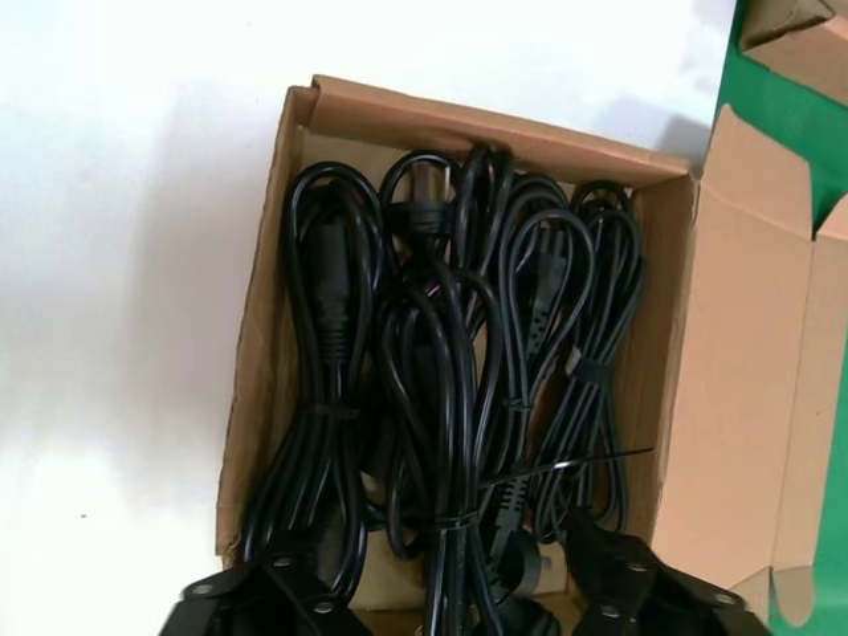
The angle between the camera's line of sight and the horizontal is 69°.
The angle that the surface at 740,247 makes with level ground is 16°.
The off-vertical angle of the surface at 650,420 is 17°.
